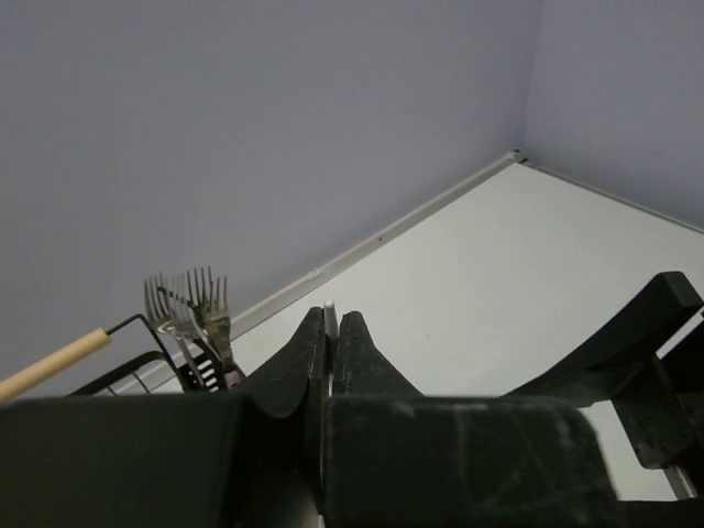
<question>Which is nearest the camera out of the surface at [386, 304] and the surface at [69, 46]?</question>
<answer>the surface at [69, 46]</answer>
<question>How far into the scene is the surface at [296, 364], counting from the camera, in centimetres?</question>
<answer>9 cm</answer>
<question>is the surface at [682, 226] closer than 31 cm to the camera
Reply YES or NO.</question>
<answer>NO</answer>
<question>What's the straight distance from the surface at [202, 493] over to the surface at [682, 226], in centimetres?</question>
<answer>87 cm</answer>
